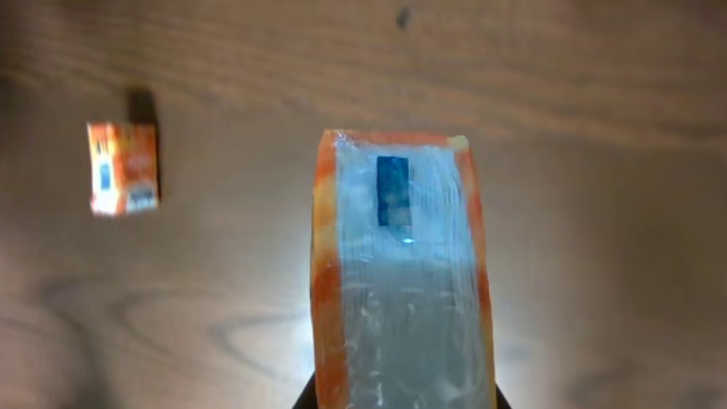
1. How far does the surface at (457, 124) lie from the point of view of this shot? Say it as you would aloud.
thirty-seven centimetres
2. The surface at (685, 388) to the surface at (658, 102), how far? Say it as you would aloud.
twenty-three centimetres
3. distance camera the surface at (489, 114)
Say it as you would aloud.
thirty-six centimetres
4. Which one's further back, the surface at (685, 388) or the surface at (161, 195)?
the surface at (161, 195)
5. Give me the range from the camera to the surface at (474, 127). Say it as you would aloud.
thirty-seven centimetres
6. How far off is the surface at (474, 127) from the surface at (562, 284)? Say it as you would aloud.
fifteen centimetres
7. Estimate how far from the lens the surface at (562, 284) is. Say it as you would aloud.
thirty-seven centimetres
